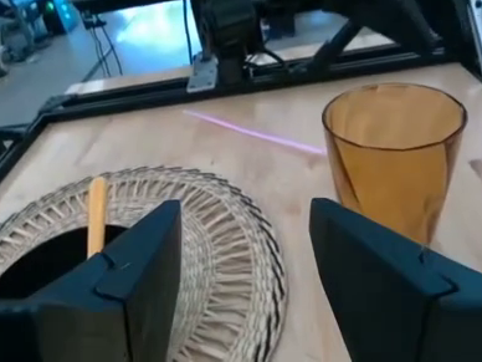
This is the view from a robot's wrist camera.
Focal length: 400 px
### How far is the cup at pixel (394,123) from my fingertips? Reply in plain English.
I'd put it at 23.1 centimetres.

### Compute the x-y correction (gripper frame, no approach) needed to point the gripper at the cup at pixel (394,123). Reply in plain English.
Move 12.9 centimetres right and 3.3 centimetres down.

